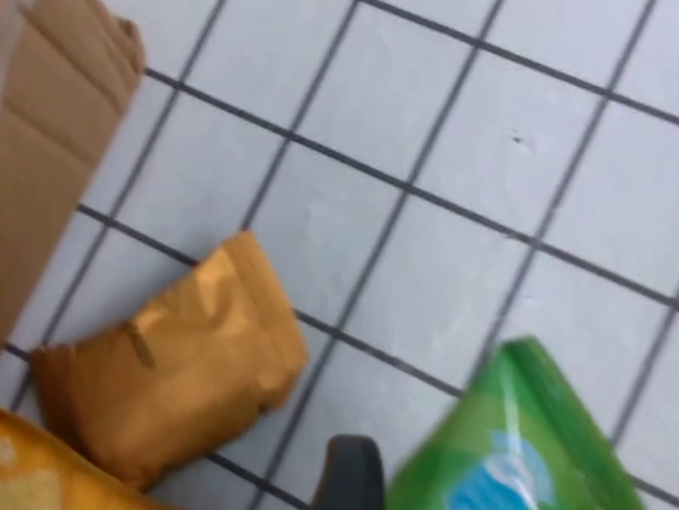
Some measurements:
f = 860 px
Relative to the camera, is the small orange packet near (x=175, y=375) farther off than the green bag near (x=529, y=503)? (Y/N)
Answer:
Y.
Would pixel (x=210, y=68) be more than 45 centimetres from the camera in this shot? (Y/N)
Answer:
N.
What's the camera's distance to pixel (x=137, y=105)? [cm] No need to be exact. Tell me briefly.
Answer:
The distance between the lens and pixel (x=137, y=105) is 26 centimetres.
In this picture, how far from the camera is pixel (x=404, y=243)? [cm] No need to be exact. Tell me briefly.
Answer:
In camera coordinates, pixel (x=404, y=243) has a depth of 24 centimetres.
How far do you reckon the small orange packet near (x=175, y=375) is from the green bag near (x=529, y=503)? [cm] No need to be exact. Use a full sentence.
Answer:
Going straight from the small orange packet near (x=175, y=375) to the green bag near (x=529, y=503) covers 11 centimetres.
